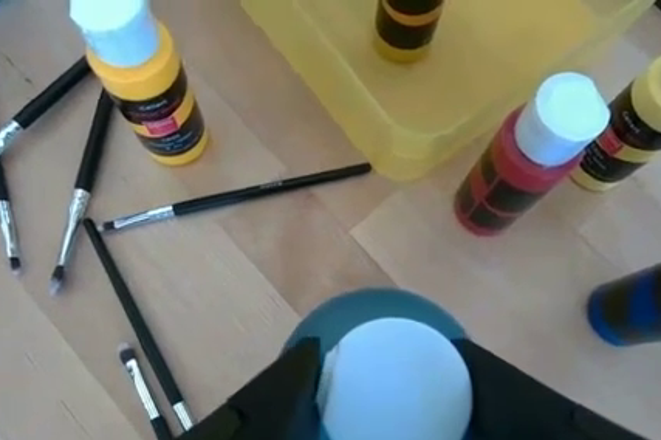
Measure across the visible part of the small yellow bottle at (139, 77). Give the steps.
Actual span ≈ 3.1 cm
Opposite edges: (107, 90), (180, 62)
Span in the image = √((180 - 107)² + (90 - 62)²) = 78 px
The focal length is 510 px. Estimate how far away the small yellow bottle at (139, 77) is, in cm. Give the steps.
Distance from the camera = focal length · actual span / span in the image = 510 · 3.1 / 78 = 20.3 cm
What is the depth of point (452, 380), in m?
0.087
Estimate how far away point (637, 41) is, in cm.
29.9
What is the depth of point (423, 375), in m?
0.087
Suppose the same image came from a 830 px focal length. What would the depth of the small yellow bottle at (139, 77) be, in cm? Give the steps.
Distance from the camera = focal length · actual span / span in the image = 830 · 3.1 / 78 = 33.0 cm
